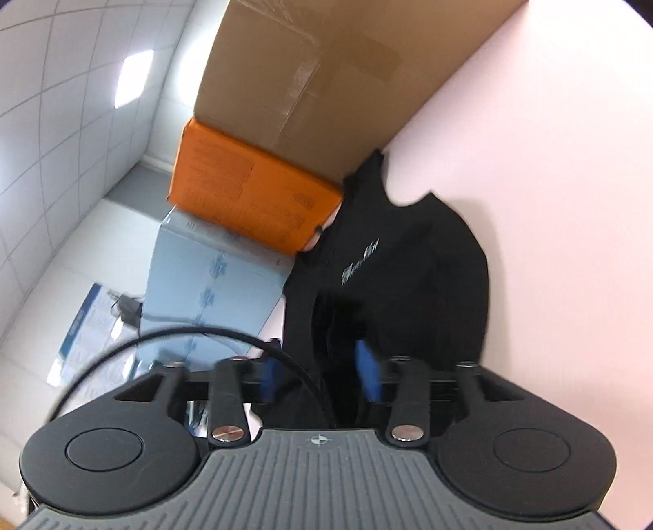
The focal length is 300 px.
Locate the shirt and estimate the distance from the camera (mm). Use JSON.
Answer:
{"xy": [408, 261], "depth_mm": 236}

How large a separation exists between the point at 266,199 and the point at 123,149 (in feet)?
11.556

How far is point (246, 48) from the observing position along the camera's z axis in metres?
0.288

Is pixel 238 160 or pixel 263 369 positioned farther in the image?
pixel 238 160

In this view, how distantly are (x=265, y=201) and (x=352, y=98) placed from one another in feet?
0.768

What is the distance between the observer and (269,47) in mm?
285

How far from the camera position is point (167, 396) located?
2.67 inches

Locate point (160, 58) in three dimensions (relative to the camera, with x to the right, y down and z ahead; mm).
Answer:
(-1791, -2447, 2455)

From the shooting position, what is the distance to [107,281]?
2.459 m

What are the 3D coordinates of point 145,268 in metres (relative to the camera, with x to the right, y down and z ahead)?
(-1.772, -0.047, 2.770)

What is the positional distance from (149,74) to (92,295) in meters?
2.462

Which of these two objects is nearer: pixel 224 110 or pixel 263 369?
pixel 263 369

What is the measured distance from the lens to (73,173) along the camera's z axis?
206.5cm

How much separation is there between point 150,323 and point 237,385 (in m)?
0.670

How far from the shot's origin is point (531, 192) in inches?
6.01

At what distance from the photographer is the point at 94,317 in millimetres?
2205

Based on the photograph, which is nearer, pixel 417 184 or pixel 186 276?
pixel 417 184

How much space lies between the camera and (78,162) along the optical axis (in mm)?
2075

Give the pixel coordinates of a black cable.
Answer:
(204, 330)
